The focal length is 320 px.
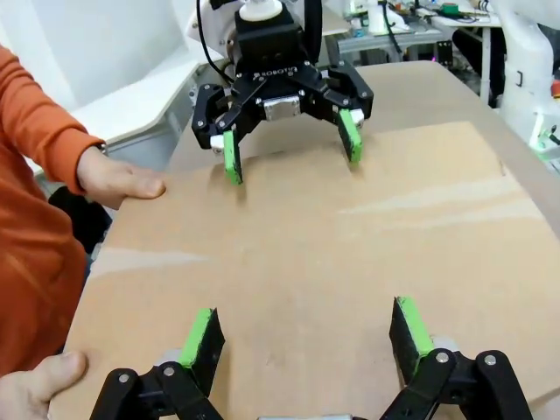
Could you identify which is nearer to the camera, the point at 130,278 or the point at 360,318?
the point at 360,318

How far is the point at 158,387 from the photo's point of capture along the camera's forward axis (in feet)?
0.302

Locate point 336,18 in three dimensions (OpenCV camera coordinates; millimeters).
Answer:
(304, -1054, 1464)

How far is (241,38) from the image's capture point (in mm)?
233

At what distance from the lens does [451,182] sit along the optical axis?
211mm

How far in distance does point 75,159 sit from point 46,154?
4.9 centimetres

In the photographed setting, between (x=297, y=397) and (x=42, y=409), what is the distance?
17.7 cm

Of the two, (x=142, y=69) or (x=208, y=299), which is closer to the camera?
(x=208, y=299)

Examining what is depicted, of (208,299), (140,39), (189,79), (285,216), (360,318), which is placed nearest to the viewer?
(360,318)

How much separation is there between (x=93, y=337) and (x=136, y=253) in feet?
0.248

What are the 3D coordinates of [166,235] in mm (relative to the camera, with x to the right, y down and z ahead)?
(-88, 16, 237)

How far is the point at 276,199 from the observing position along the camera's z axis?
0.779ft

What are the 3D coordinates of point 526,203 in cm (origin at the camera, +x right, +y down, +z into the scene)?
(17.6, -0.8, 17.8)

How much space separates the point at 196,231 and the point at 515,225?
0.229 metres

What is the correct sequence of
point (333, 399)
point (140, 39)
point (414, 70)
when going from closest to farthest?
point (333, 399) < point (414, 70) < point (140, 39)

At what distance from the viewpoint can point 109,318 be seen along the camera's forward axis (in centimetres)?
18.9

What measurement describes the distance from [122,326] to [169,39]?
2579 mm

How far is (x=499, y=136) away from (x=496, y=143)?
0.082 ft

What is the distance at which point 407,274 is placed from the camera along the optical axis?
17.0cm

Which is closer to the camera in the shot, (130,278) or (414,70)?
(130,278)

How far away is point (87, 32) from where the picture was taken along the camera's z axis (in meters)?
1.337

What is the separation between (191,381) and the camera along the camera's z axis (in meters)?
0.092

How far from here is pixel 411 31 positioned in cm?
127.9
